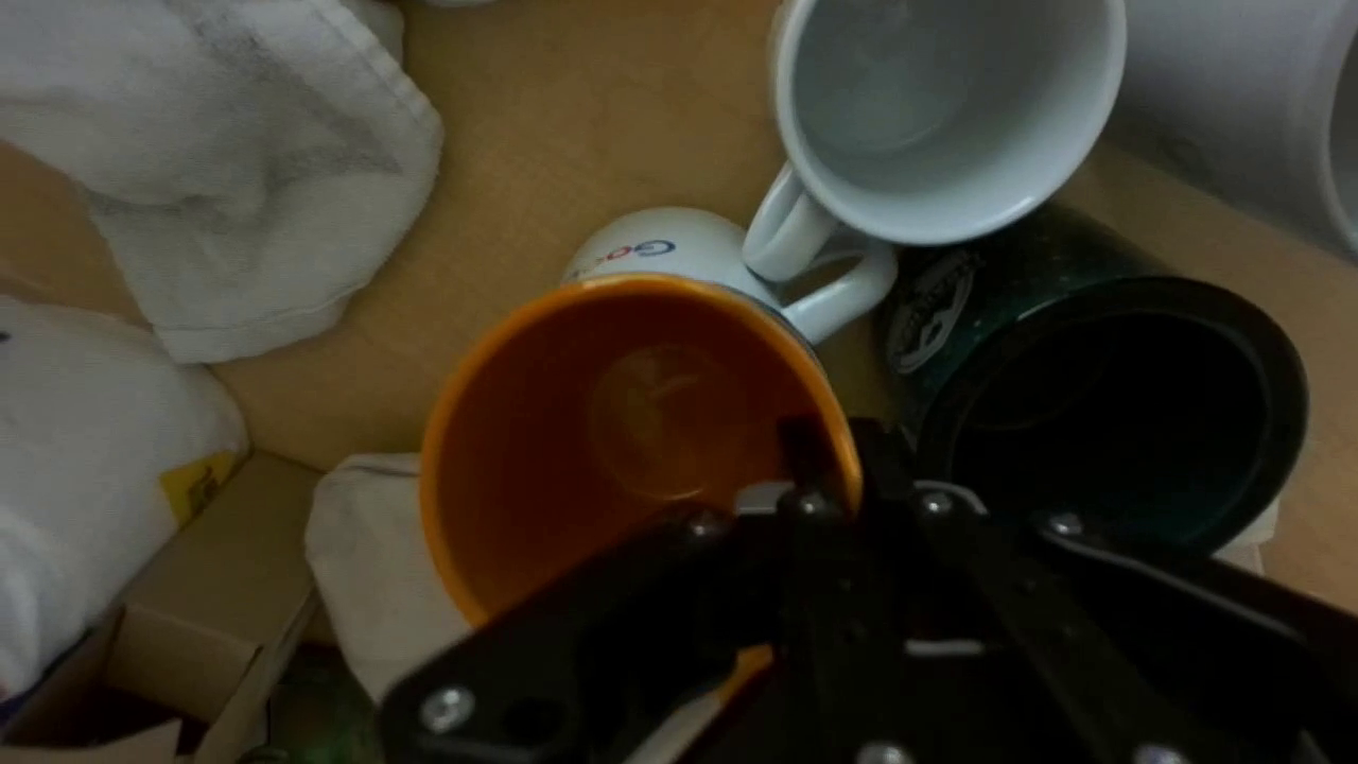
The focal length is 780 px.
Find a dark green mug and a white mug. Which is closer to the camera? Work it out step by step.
Dark green mug: pixel (1100, 380), depth ~ 28.3 cm
White mug: pixel (945, 97), depth ~ 24.6 cm
Depths: 24.6 < 28.3
Closer: white mug
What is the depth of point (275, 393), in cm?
30.8
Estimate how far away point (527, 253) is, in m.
0.280
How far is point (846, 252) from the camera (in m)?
0.210
